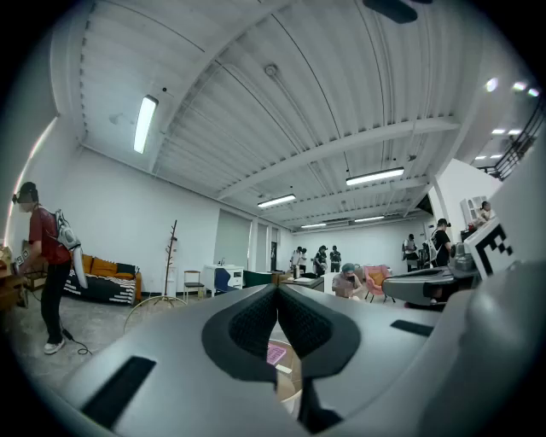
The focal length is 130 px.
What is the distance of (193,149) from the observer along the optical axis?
1979 millimetres

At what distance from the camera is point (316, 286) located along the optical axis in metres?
1.807

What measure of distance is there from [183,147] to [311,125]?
7.224 feet

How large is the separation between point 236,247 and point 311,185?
10.013 feet

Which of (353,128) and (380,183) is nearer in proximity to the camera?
(353,128)

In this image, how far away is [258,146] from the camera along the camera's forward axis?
200.3 centimetres

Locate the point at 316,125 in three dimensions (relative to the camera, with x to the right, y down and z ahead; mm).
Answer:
(597, -1348, 1567)

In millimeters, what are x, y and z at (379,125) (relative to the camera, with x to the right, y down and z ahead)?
(1542, -1394, 1346)

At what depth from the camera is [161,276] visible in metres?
2.207

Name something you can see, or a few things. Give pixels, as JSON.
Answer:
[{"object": "round white-rimmed desk", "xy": [286, 381]}, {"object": "pink paper sheet", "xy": [275, 352]}]

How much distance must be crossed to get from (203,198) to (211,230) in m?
0.966

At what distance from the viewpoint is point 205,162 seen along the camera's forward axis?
2353mm

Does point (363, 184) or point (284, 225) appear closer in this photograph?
point (363, 184)

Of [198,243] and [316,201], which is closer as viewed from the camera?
[198,243]

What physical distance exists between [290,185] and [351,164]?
1481 millimetres

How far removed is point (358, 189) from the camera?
306.3 cm

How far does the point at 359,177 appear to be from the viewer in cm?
213.0

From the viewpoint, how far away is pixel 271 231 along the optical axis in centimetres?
539.9
